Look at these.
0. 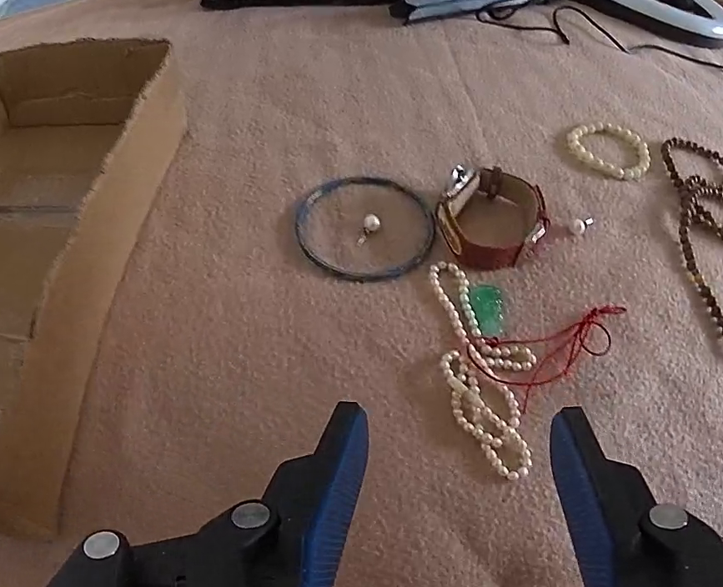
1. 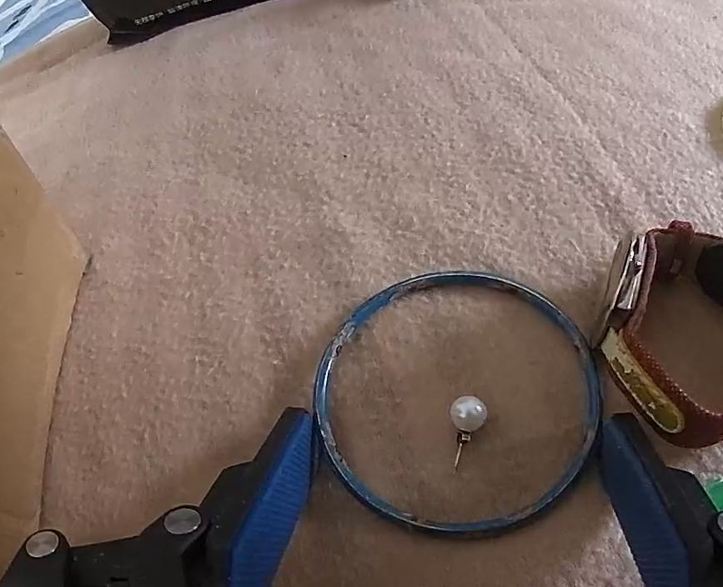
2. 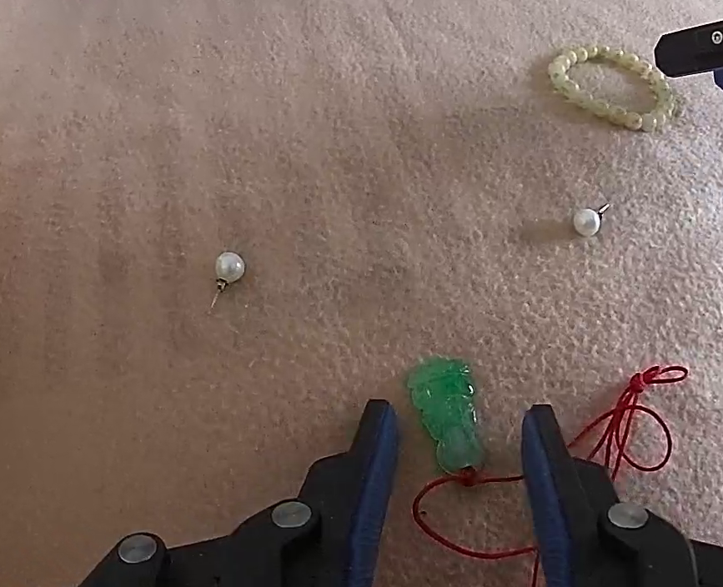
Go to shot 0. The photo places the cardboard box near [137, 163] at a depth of 0.23 metres.
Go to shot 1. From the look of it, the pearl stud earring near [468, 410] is 0.11 metres from the camera.
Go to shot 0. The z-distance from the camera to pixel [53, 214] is 0.25 metres.
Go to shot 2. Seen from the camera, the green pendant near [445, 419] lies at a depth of 0.13 metres.
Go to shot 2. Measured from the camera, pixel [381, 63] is 0.19 metres away.
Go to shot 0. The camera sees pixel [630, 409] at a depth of 0.21 metres.
